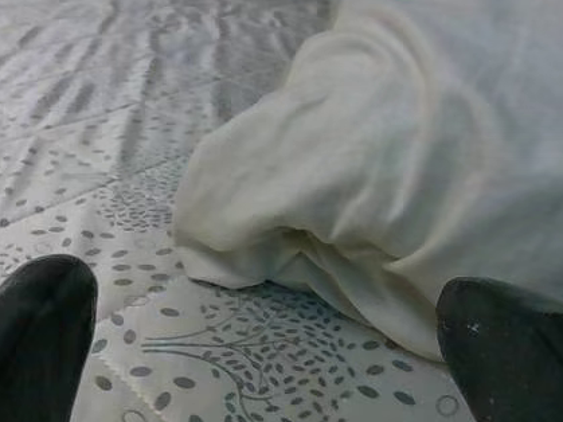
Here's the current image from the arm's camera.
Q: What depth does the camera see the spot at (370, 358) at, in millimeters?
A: Somewhere near 245 millimeters.
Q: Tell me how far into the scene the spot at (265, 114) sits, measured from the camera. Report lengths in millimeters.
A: It's roughly 242 millimeters from the lens.
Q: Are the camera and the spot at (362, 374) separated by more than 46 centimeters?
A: No
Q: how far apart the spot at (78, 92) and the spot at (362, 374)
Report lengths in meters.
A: About 0.380 meters.
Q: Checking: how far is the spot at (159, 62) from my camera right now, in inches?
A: The depth is 22.6 inches.
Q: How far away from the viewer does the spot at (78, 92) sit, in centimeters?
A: 49.0 centimeters from the camera.
